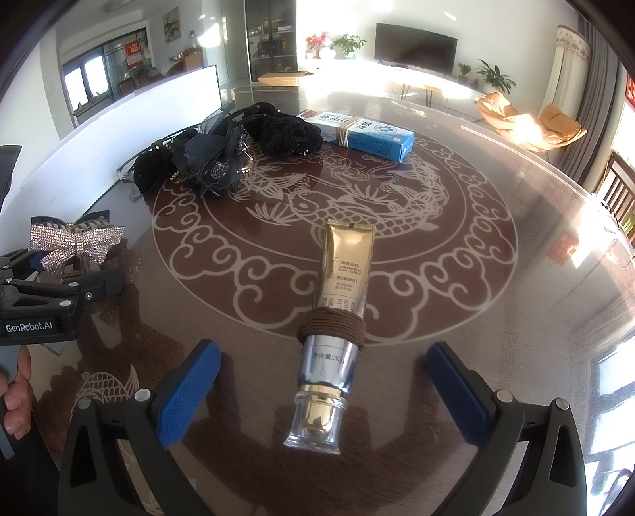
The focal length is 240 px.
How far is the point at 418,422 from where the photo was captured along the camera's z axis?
0.303ft

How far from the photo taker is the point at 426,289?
13.6 centimetres

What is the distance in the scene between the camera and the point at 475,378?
0.232 feet

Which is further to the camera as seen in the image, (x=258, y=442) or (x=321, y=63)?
(x=321, y=63)

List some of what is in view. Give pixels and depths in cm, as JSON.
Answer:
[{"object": "blue medicine box", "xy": [365, 133], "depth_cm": 21.3}]

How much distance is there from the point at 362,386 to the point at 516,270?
14.8cm

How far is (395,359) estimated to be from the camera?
0.368ft

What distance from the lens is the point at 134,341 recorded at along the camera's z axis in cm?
11.3

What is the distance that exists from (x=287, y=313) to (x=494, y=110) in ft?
7.000

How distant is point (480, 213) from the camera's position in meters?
0.181

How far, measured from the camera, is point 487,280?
0.139 meters

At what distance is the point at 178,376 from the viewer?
2.86 inches

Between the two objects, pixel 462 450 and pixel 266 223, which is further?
pixel 266 223

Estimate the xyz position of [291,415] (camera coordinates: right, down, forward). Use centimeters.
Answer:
(-1.4, 6.5, 9.6)

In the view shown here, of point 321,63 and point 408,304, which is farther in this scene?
point 321,63

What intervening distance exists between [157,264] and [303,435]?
0.147 meters

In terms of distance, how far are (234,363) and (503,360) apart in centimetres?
15.0

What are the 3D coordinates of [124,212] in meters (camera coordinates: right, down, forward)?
(-0.206, -0.062, 0.188)
